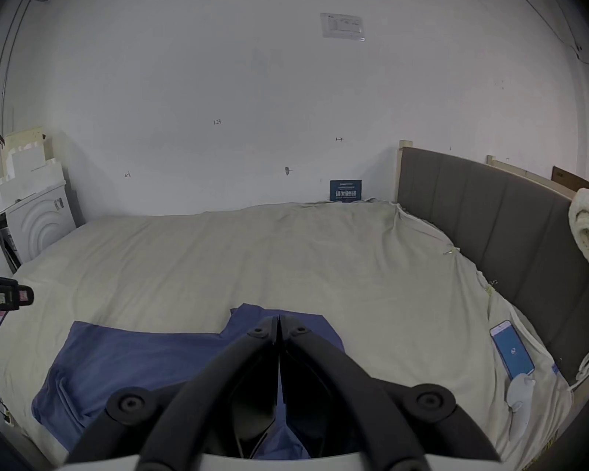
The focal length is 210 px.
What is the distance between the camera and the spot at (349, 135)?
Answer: About 96.5 centimeters
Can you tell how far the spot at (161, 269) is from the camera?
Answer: About 56.0 centimeters
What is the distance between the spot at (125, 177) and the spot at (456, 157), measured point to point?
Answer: About 165.7 centimeters
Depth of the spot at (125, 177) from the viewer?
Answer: About 98.0 centimeters
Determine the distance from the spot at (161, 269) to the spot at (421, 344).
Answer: About 70.4 centimeters
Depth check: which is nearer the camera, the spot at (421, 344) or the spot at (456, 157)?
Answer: The spot at (421, 344)
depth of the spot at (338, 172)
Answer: About 104.8 centimeters
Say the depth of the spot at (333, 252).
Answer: About 62.9 centimeters
